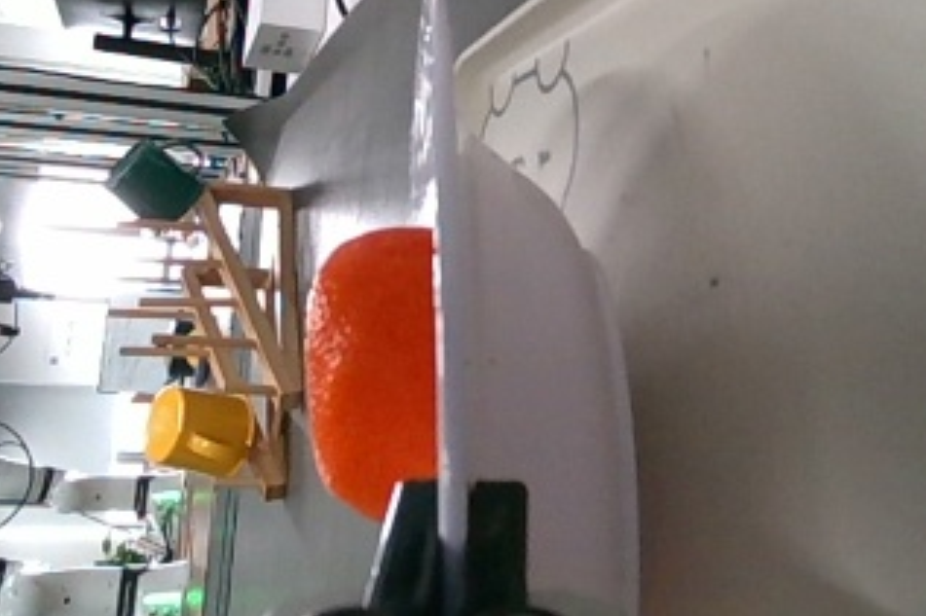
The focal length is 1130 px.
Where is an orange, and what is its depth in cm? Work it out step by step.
Position in the image: (369, 308)
Edge pixels: (367, 235), (374, 518)
Apparent size = sqrt((374 - 367)^2 + (518 - 235)^2) = 283 px
Actual size ≈ 5.8 cm
Depth = focal length * actual size / apparent size = 1130 * 5.8 / 283 = 23.2 cm
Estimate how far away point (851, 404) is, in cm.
17.8
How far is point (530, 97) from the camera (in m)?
0.365
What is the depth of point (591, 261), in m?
0.204
